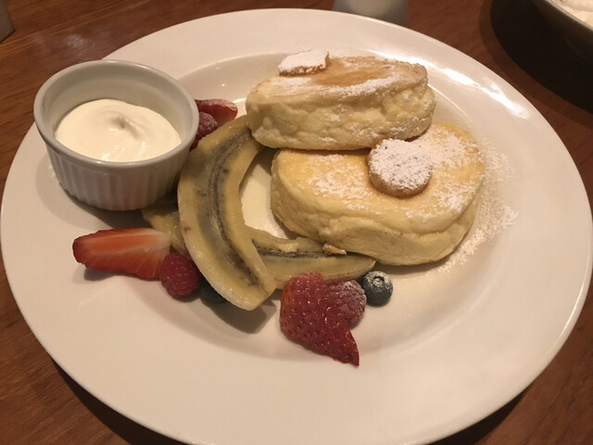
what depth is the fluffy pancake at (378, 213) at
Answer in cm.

38.1 cm

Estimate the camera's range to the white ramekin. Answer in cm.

36.2 cm

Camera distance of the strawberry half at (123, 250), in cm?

36.4 cm

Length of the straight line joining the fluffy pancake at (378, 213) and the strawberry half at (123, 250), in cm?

12.2 cm

